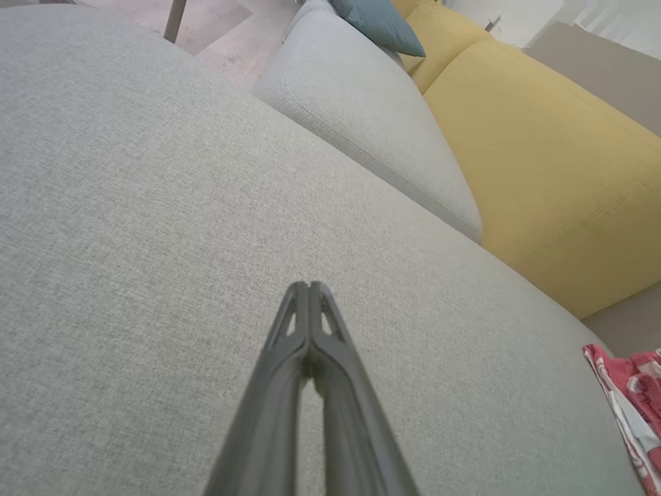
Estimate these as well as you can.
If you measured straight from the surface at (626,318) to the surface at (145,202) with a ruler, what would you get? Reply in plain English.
The distance is about 1003mm.
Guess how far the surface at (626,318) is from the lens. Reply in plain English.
I'd estimate 785mm.
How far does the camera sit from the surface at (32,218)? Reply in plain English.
Maybe 154mm.
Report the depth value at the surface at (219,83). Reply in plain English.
Estimated at 376mm.
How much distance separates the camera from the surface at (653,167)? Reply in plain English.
Looks like 626mm.
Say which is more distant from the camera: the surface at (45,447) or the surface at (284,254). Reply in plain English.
The more distant is the surface at (284,254).
